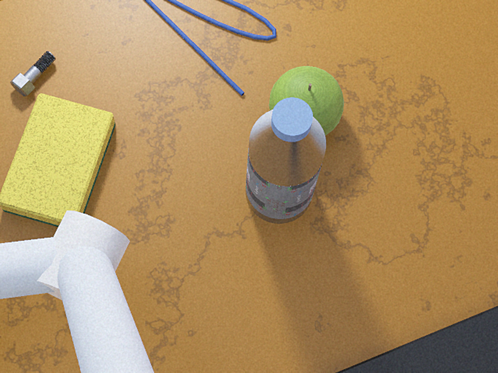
- distant one of the bottle at pixel 284,162, the spot at pixel 329,76: spot at pixel 329,76
- depth to the bolt at pixel 32,74 (cm): 89.5
- the sponge at pixel 57,160 depth value (cm): 85.9
- the spot at pixel 409,152 distance to camera (cm): 89.7
- camera-to-spot at pixel 185,254 distance (cm): 86.1
